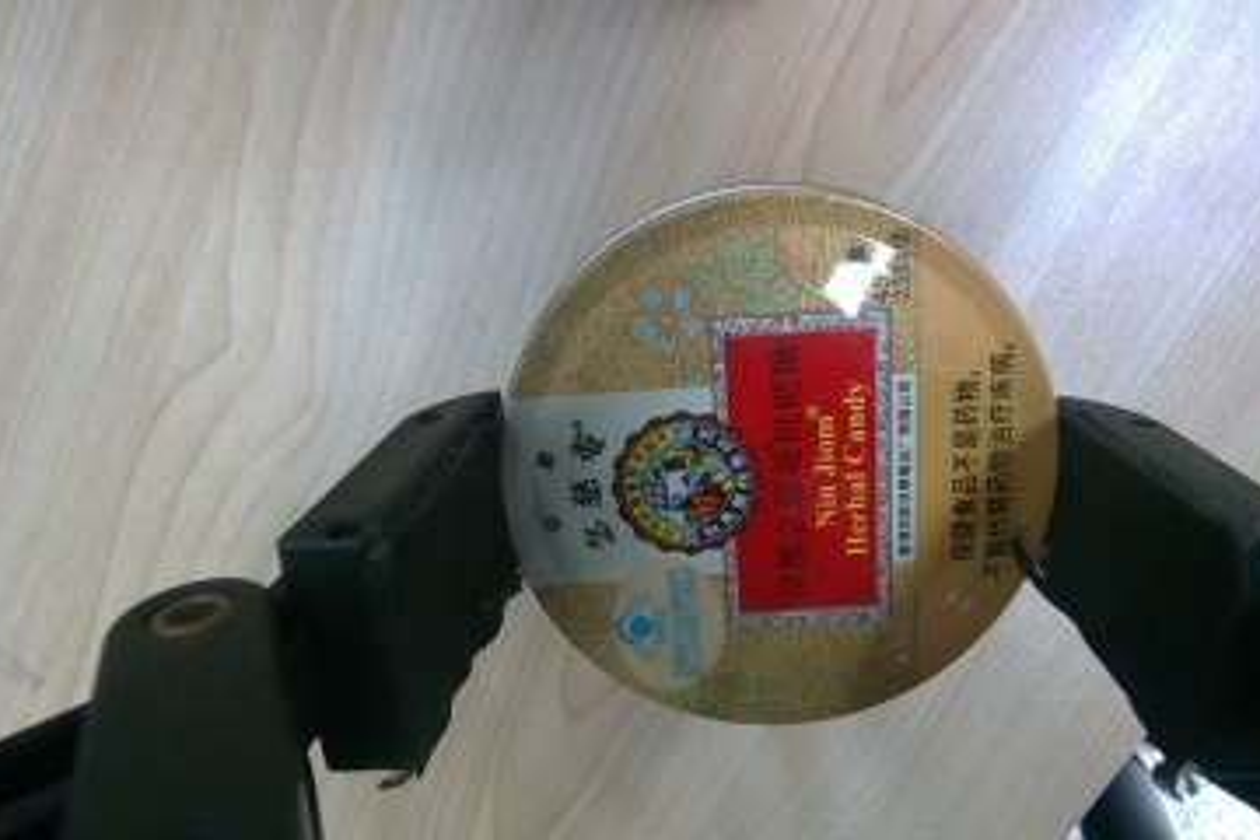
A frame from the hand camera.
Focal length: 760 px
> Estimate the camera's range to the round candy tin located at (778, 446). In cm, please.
8.9cm, roughly.
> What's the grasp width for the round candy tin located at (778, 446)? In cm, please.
That'd be about 6.6cm.
